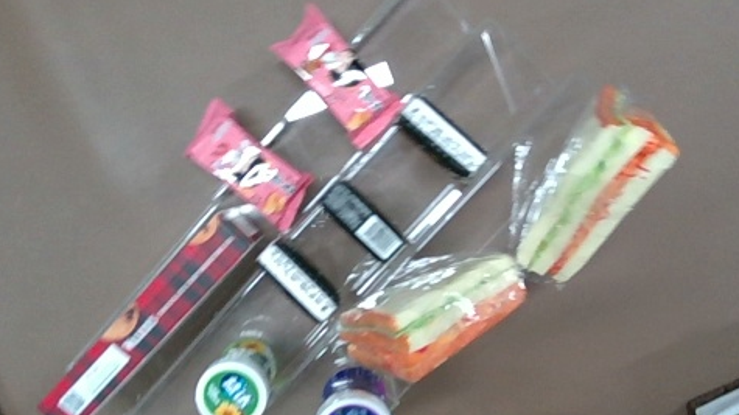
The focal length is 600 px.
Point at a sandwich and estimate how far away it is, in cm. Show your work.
Location: (624, 151)
Edges: (559, 171), (626, 213)
Span in the image = √((626 − 559)² + (213 − 171)²) = 79 px
Real span ≈ 5.3 cm
Distance = focal length × real span ÷ span in the image = 600 × 5.3 ÷ 79 = 40.3 cm
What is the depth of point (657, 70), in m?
0.606
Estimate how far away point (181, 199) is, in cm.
60.4
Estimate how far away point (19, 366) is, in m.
0.622
